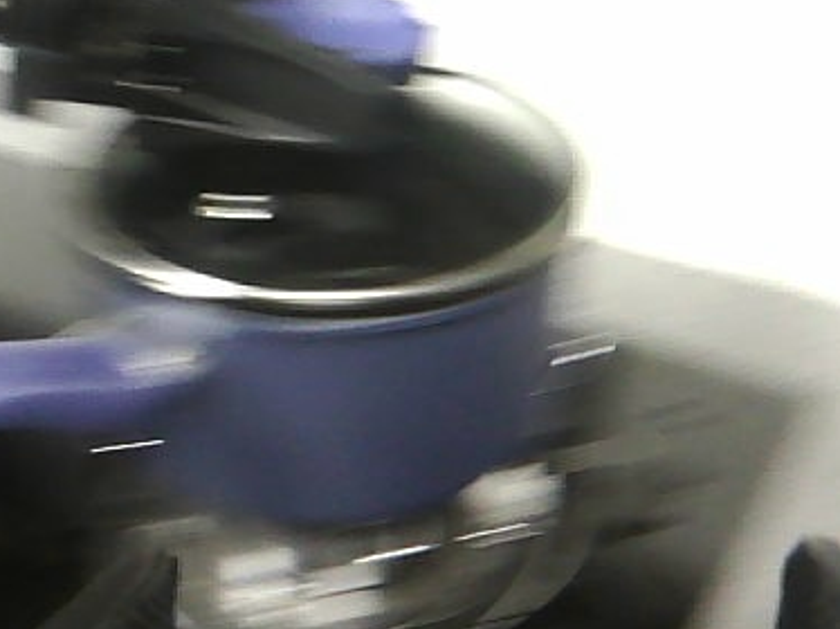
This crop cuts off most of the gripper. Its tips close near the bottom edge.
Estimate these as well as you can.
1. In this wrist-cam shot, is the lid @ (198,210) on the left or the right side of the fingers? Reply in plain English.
To reach the lid @ (198,210), the hand has to go left.
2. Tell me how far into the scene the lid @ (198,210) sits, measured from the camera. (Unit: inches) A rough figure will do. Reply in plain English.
The scene depth at the lid @ (198,210) is 13 inches.
